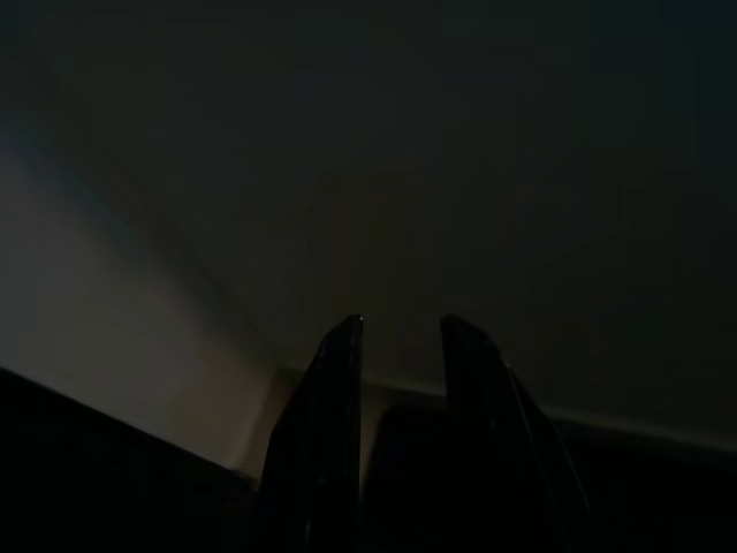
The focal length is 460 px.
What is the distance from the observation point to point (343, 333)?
0.102 m

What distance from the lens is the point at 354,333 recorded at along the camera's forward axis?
102 mm

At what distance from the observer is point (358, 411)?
7.9 cm

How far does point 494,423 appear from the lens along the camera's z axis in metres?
0.075
